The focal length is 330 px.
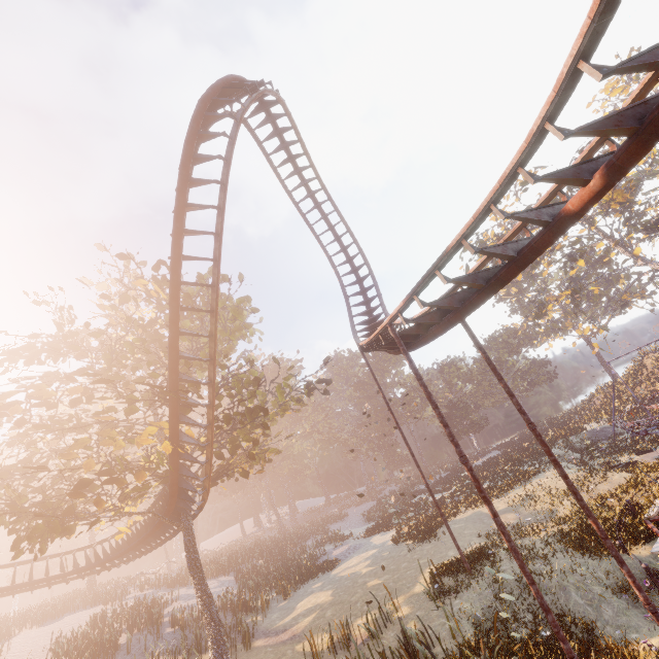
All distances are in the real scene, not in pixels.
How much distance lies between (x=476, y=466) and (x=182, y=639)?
3443 cm

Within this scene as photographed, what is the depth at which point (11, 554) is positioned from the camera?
5828cm

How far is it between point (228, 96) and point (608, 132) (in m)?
13.1

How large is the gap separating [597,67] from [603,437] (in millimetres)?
38284

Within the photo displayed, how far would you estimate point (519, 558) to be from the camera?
23.5 ft

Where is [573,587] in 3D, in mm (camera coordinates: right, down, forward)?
(8078, 8556, 10930)

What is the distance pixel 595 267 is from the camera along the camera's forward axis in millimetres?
55844

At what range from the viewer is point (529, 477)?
976 inches

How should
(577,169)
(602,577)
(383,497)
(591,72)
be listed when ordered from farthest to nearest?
(383,497) → (602,577) → (577,169) → (591,72)

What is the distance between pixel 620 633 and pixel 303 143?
22973 millimetres

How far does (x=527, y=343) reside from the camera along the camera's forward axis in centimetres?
5947

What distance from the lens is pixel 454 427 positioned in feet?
167

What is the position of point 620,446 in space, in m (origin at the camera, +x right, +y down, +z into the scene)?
(23.12, 9.29, 26.19)

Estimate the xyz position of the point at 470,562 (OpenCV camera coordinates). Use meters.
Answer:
(6.20, 10.28, 14.52)

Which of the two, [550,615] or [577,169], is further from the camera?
[550,615]

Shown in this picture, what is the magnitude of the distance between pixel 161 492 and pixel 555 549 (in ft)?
60.7

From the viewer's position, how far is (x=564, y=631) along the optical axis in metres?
10.0

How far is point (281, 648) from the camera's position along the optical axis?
14.9 metres

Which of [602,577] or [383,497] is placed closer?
[602,577]

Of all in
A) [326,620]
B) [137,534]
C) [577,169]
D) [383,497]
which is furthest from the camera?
[383,497]

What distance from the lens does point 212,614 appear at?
14.4 meters

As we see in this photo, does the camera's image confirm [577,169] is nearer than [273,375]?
Yes

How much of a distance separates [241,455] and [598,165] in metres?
24.1
